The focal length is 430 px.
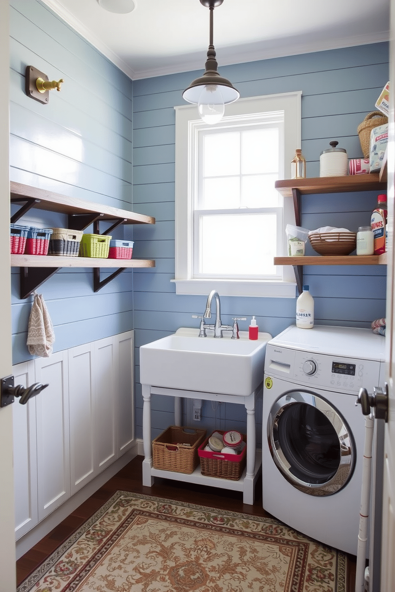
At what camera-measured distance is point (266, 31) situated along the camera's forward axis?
245cm

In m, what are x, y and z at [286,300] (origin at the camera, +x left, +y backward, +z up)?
(-0.56, -2.71, -0.03)

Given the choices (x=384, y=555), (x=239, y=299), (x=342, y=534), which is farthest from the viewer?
(x=239, y=299)

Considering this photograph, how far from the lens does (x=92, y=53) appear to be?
252 cm

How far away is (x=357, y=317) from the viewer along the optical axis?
256 centimetres

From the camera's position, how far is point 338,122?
2.55m

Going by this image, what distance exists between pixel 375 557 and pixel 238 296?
1678 millimetres

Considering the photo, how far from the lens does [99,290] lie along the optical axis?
2.63 meters

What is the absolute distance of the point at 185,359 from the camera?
2.39 meters

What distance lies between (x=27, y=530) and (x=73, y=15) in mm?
2587

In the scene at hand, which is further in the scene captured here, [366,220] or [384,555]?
[366,220]

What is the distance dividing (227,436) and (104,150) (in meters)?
1.93

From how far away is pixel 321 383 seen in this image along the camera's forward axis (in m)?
1.98

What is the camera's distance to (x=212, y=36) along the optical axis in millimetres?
1776

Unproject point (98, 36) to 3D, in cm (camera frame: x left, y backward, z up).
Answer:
(57, -248, 150)

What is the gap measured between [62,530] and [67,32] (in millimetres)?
2592

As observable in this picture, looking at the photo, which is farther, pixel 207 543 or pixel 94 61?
pixel 94 61

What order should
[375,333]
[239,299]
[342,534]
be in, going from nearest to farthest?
[342,534]
[375,333]
[239,299]

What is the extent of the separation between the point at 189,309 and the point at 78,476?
4.03 ft

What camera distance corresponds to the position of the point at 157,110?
9.71 feet

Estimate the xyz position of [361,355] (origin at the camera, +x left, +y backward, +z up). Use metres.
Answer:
(-0.72, -1.89, -0.26)

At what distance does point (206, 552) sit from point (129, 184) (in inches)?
89.6

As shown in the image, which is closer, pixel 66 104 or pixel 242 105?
pixel 66 104
